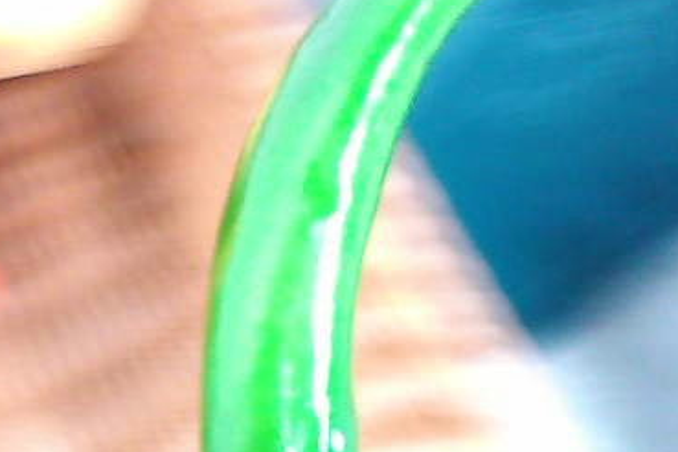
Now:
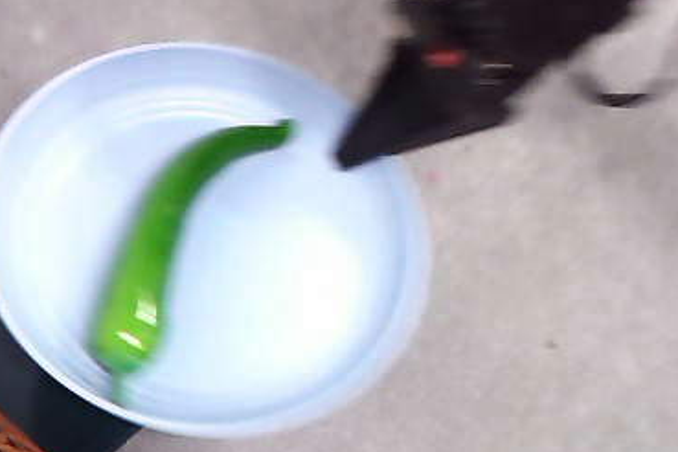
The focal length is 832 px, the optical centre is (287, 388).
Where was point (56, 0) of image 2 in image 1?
out of view
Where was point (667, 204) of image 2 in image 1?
out of view
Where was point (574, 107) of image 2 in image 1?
out of view
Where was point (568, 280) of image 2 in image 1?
out of view
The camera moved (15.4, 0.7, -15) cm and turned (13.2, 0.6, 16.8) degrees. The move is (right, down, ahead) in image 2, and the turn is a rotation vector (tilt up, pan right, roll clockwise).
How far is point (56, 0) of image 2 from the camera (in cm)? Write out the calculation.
In image 1: out of view, so can't triangulate
Depth by eye ≈ 55.5 cm
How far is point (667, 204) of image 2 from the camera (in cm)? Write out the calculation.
In image 1: out of view, so can't triangulate
Depth by eye ≈ 55.0 cm
